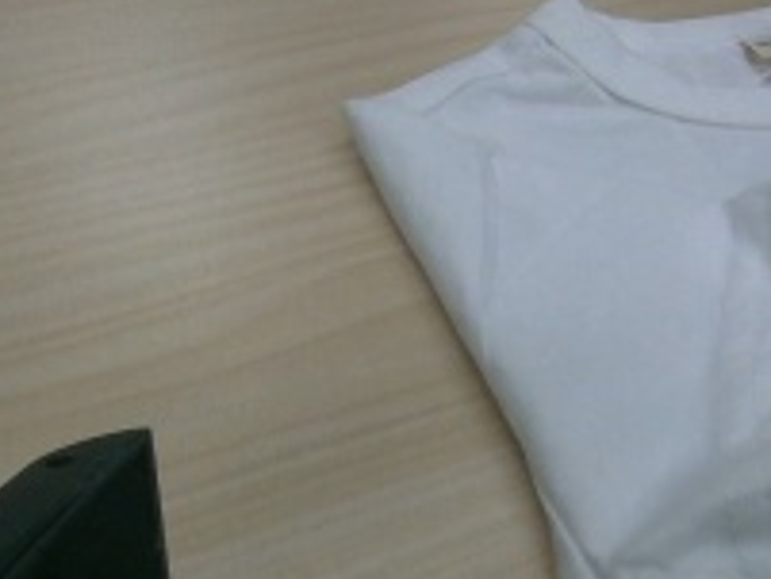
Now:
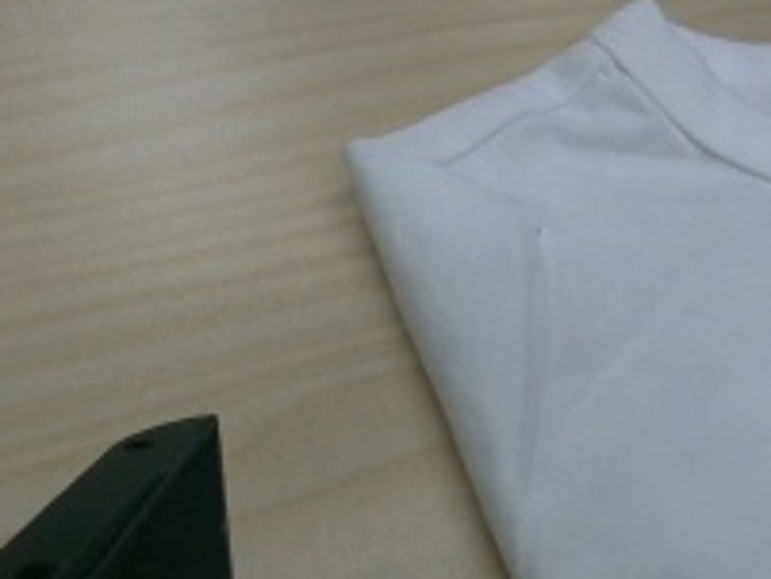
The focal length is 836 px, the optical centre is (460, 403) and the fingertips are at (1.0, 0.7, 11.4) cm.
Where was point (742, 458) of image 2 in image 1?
[646, 291]
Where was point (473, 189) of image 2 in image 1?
[442, 131]
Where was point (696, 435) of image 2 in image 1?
[612, 277]
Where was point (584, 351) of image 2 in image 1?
[527, 228]
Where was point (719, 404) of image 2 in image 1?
[628, 258]
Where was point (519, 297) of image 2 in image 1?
[478, 197]
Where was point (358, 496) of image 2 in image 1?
[366, 333]
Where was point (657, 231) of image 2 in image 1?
[582, 155]
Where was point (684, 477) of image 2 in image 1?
[604, 302]
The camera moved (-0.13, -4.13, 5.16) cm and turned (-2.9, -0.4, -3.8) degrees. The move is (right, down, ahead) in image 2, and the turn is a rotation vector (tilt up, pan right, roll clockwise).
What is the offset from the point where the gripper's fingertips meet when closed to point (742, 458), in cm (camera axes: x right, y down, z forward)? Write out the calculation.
Same point in image 1: (646, 291)
Lens distortion: small
With the camera's turn undone = (646, 291) rotated by (2.9, 0.4, 3.8) degrees = (662, 260)
Shift in y = 260 - 458 = -198 px
Pixels from centre = 260 - 403 = -143 px
Depth = (focal length × move down - pixels from centre × move ahead) / shift = (836 × (-4.13) - (-143) × 5.16) / (-198) = (-3452.68 - (-737.88)) / (-198) = -2714.8 / (-198) = 13.7 cm
Right of the camera = (x - centre x) × depth / focal length = (742 - 460) × 13.7 / 836 = 4.6 cm
Down from the camera = (y - centre y) × depth / focal length = (458 - 403) × 13.7 / 836 = 0.9 cm
Offset = (right, down, depth) - fingertips = (4.6, 0.9, 13.7) - (1.0, 0.7, 11.4) = (3.6, 0.2, 2.3) cm
Between the fingers? no
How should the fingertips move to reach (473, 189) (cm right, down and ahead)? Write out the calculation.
Same point in image 1: (442, 131)
Lens distortion: small
With the camera's turn undone = (442, 131) rotated by (2.9, 0.4, 3.8) degrees = (467, 83)
Shift in y = 83 - 189 = -106 px
Pixels from centre = 83 - 403 = -320 px
Depth = (focal length × move down - pixels from centre × move ahead) / shift = (836 × (-4.13) - (-320) × 5.16) / (-106) = (-3452.68 - (-1651.2)) / (-106) = -1801.48 / (-106) = 17.0 cm
Right of the camera = (x - centre x) × depth / focal length = (473 - 460) × 17.0 / 836 = 0.3 cm
Down from the camera = (y - centre y) × depth / focal length = (189 - 403) × 17.0 / 836 = -4.4 cm
Offset = (right, down, depth) - fingertips = (0.3, -4.4, 17.0) - (1.0, 0.7, 11.4) = (-0.7, -5.1, 5.6) cm
Between the fingers? no
